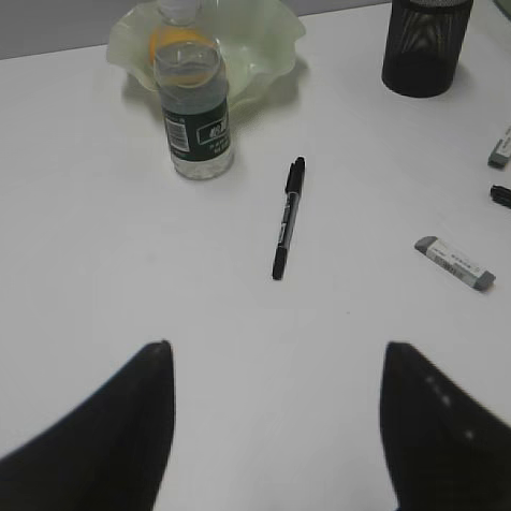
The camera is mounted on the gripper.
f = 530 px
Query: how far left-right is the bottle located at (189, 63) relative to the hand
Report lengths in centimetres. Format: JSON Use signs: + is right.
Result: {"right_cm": -6.5}
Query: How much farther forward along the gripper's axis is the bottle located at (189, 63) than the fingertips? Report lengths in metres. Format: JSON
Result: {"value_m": 0.346}
